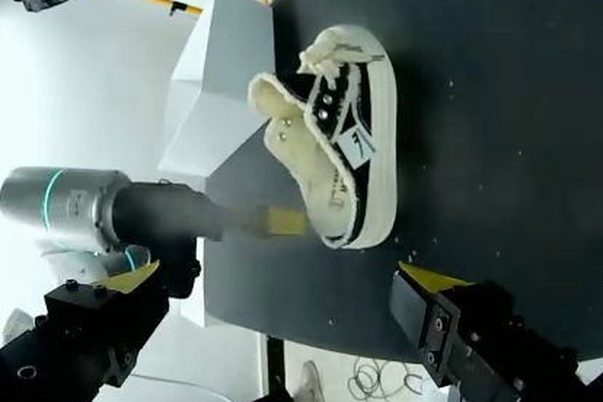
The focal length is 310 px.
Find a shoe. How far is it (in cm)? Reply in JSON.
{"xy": [329, 111], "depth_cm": 27.2}
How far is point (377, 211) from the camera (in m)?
0.279
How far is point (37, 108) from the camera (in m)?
1.303
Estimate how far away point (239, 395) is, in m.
1.415
